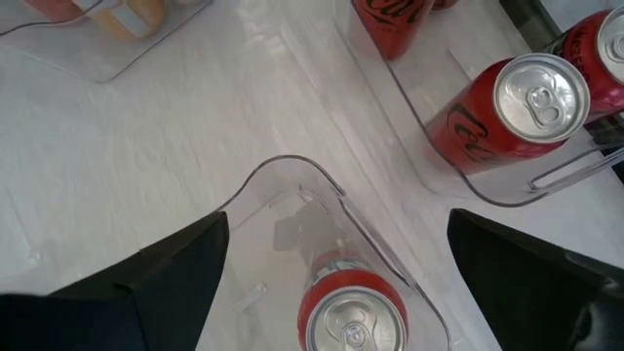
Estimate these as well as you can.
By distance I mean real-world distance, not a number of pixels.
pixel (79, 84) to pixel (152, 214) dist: 16.4 cm
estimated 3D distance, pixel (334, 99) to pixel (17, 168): 33.9 cm
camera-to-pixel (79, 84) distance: 33.4 cm
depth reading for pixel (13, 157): 32.6 cm
